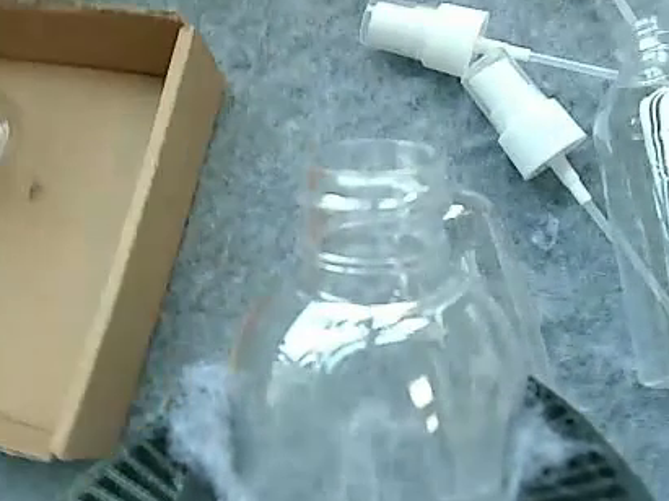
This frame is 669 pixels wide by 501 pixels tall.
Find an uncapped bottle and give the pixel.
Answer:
(381,344)

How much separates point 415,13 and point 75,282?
16.2 centimetres

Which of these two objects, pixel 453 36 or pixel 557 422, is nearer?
pixel 557 422

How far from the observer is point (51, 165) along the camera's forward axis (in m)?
0.30

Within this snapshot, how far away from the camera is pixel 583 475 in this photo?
0.335 feet

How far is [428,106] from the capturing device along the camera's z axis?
0.913 feet

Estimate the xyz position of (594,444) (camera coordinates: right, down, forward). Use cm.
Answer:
(3.7, 2.8, 10.7)

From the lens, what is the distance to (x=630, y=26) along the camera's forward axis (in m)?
0.27

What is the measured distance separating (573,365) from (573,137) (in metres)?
0.07

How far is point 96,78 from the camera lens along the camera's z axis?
0.981ft

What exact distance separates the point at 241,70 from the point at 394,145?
7.2 centimetres

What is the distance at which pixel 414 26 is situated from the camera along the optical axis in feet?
0.88

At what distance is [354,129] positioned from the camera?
0.28 meters

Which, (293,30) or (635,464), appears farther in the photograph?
(293,30)

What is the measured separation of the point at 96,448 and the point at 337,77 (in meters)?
0.16

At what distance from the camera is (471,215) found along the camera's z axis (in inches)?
10.30

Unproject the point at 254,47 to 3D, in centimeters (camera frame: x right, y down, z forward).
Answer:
(-3.2, -8.2, 30.0)
